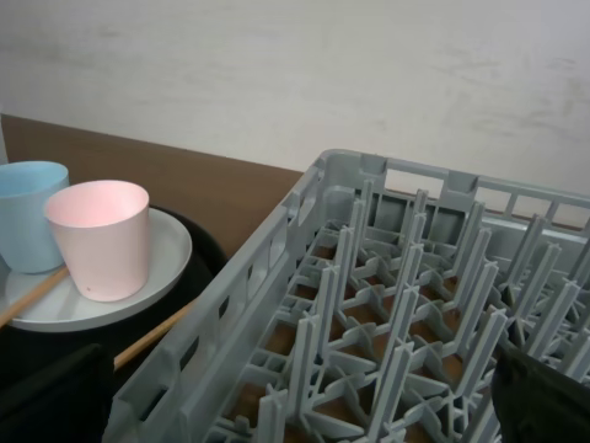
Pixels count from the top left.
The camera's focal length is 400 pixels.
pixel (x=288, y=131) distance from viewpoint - 0.63 m
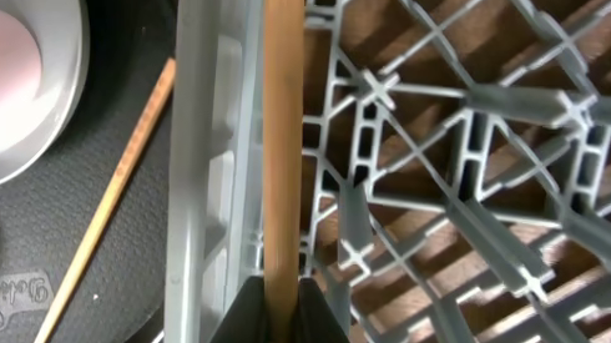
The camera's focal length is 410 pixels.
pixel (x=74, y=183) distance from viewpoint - 0.23 m
